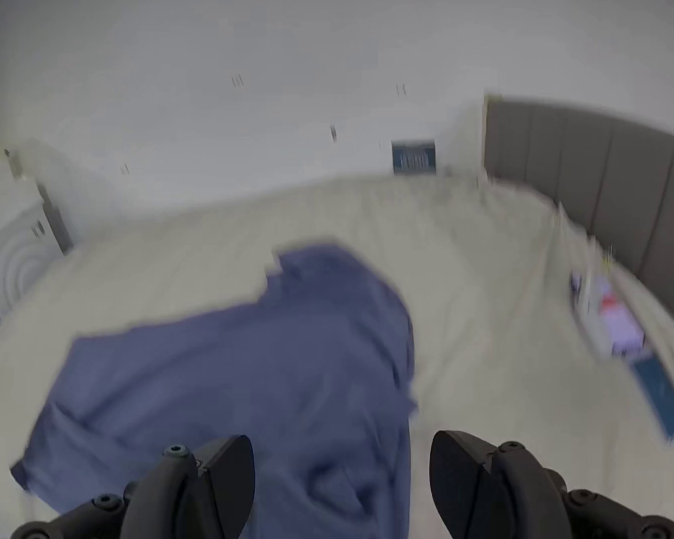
Question: how far is point x=394, y=255 from point x=464, y=532 in real life
Answer in a sentence.
Answer: The real-world distance between point x=464, y=532 and point x=394, y=255 is approximately 47.7 cm.

Question: how much further back is point x=394, y=255 compared to point x=461, y=537
Answer in a sentence.
Answer: Compared with point x=461, y=537, point x=394, y=255 is farther from the lens by 46.1 cm.

Question: Quick one: how much further out is point x=307, y=491 than point x=464, y=532? Answer in a sentence.
Answer: The distance from the camera to point x=307, y=491 minus the distance to point x=464, y=532 comes out to 11.6 cm.

